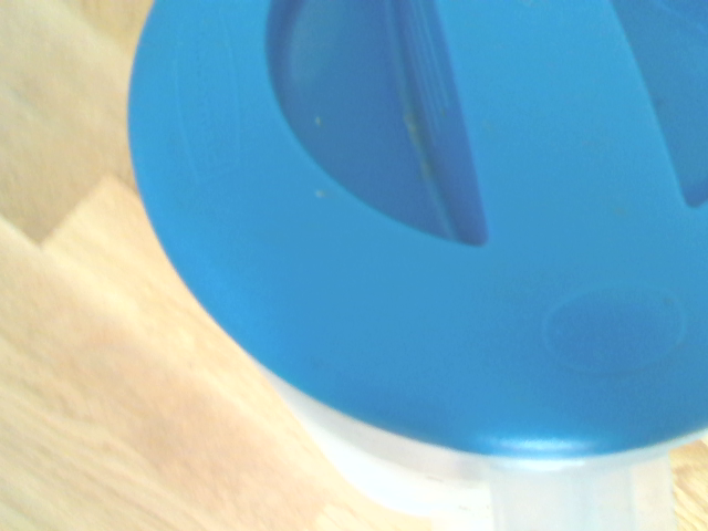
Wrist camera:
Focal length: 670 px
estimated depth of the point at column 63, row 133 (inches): 13.1
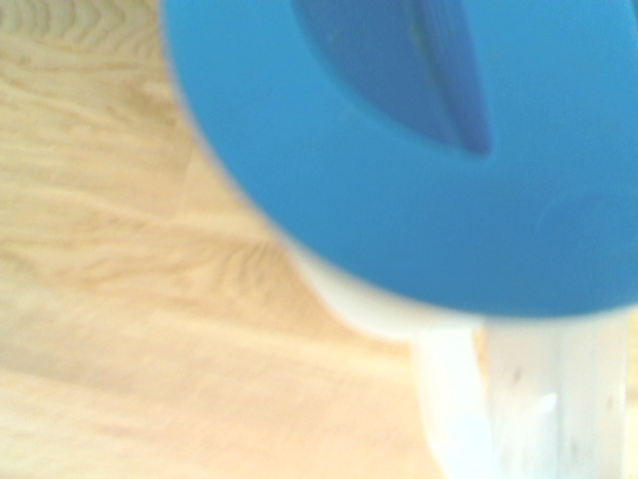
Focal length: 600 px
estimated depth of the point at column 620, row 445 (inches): 12.7
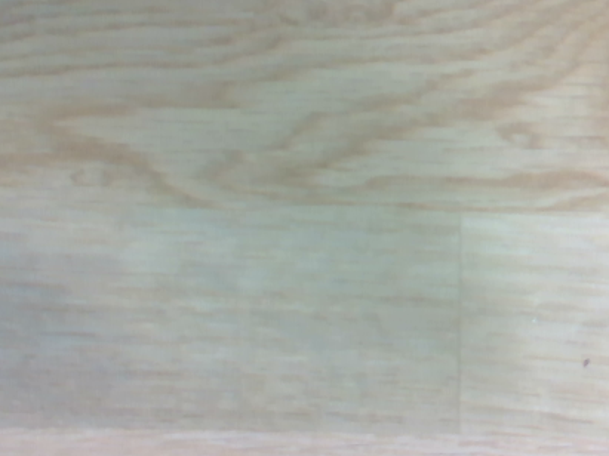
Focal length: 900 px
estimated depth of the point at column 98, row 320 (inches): 8.1
